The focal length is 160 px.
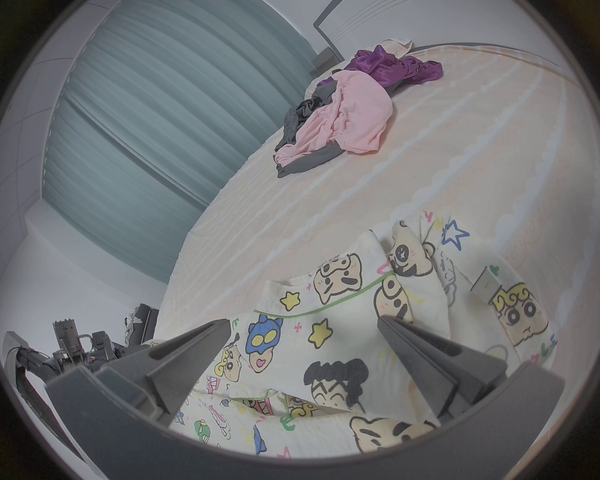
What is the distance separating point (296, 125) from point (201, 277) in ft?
1.616

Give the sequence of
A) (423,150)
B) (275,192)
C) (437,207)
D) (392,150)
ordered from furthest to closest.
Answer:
(275,192), (392,150), (423,150), (437,207)

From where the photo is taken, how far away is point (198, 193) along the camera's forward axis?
140.7 cm

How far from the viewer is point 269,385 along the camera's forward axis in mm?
106

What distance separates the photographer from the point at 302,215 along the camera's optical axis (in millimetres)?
245

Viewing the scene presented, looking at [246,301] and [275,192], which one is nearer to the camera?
[246,301]

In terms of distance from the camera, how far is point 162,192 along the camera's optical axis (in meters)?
1.271

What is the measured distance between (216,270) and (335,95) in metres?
0.476

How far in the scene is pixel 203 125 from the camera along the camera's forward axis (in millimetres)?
1058

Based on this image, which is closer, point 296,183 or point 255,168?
point 296,183

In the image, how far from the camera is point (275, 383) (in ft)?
0.343

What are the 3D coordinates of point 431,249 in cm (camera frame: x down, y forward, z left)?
(0.7, 10.4, -10.2)

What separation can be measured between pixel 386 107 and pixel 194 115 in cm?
152.1

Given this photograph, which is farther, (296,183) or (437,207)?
(296,183)

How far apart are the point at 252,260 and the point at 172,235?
1.915 meters

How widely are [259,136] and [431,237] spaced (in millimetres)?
1530

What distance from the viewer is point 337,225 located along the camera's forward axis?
0.188 metres

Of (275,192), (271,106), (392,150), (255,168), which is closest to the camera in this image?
(392,150)

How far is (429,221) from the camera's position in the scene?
0.371ft

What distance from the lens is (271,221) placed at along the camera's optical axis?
30.1 cm

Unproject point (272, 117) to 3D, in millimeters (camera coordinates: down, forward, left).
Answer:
(-1050, 1169, 235)

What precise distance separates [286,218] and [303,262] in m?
0.104

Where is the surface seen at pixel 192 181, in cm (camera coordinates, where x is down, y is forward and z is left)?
(-56.5, 132.1, 102.4)
